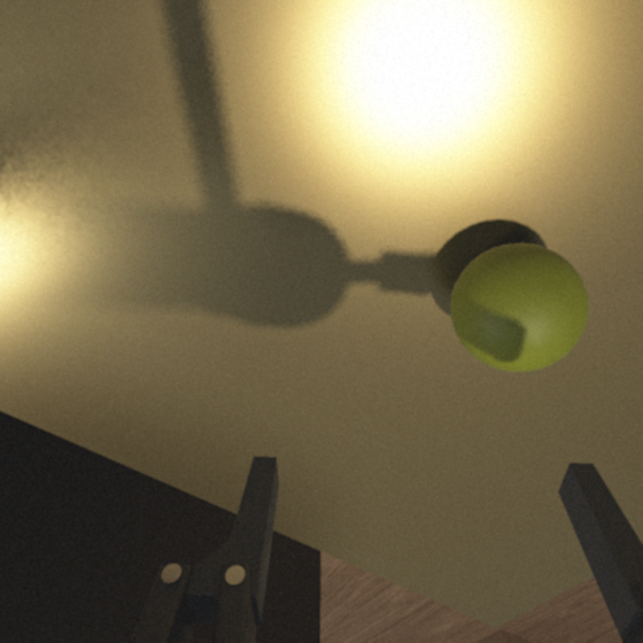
Based on this photo, what's the distance between the ball at pixel 519,307 and pixel 24,552?
About 53.7 cm
Who is nearer to the camera, pixel 24,552 or the ball at pixel 519,307?
The ball at pixel 519,307
What's the camera depth reading for pixel 411,346?
About 26.5 cm
What distance separates pixel 180,125 from the camera?
About 20.4 cm
